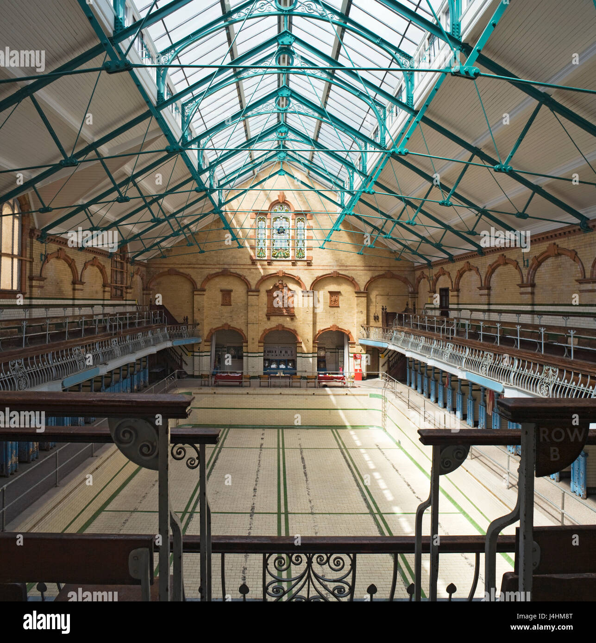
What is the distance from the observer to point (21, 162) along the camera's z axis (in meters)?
11.7

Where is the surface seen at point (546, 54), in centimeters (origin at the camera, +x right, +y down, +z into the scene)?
(495, -532, 888)

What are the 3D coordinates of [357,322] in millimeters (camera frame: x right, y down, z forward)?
(3551, 42, 26672)

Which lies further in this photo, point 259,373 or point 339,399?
point 259,373

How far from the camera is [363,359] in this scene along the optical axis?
26.4 metres

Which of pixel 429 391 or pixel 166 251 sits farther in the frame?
pixel 166 251

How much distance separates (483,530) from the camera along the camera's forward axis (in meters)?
10.2

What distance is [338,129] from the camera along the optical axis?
16.1 meters

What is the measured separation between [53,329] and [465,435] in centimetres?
1531

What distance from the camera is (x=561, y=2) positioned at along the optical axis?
25.4ft

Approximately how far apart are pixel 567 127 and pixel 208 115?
38.0 feet

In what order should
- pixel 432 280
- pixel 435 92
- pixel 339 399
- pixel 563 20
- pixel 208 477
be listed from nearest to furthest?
pixel 563 20 → pixel 435 92 → pixel 208 477 → pixel 339 399 → pixel 432 280

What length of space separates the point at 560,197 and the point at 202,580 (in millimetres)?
14577

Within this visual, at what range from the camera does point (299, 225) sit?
86.8ft

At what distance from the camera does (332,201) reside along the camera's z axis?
21828 mm

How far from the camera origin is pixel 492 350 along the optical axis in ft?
39.6

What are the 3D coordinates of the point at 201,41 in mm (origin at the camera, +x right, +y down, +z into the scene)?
(-2624, -7590, 12070)

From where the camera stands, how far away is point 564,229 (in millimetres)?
14008

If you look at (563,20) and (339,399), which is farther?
(339,399)

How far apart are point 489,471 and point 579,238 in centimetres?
754

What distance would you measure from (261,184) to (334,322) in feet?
30.1

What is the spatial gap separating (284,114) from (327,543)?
19.2 metres
